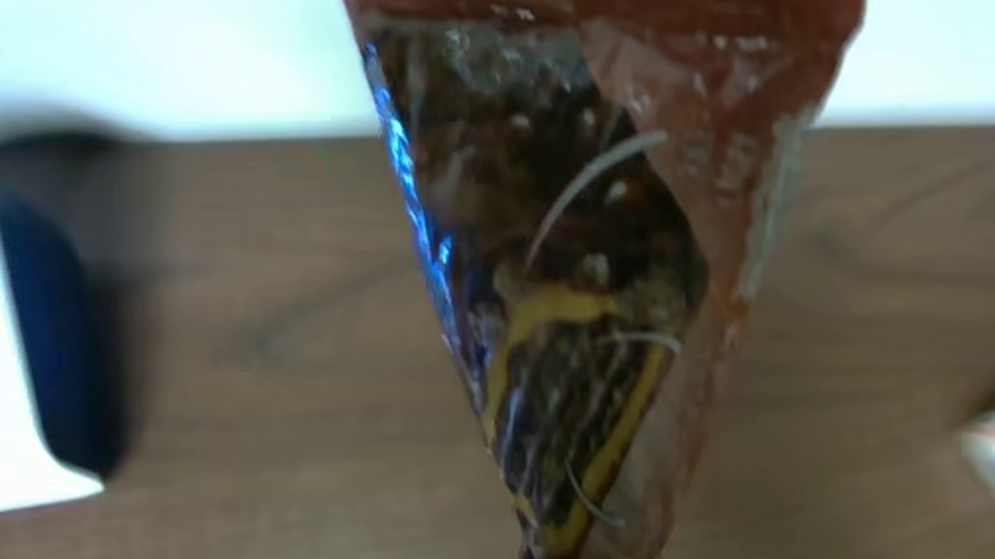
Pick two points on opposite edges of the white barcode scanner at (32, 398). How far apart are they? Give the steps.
True size ≈ 11.6 cm
Opposite edges: (32, 211), (32, 504)
Apparent size = 504 - 211 = 293 px
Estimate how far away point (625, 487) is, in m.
0.067
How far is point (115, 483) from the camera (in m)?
0.274
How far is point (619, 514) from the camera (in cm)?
6.7
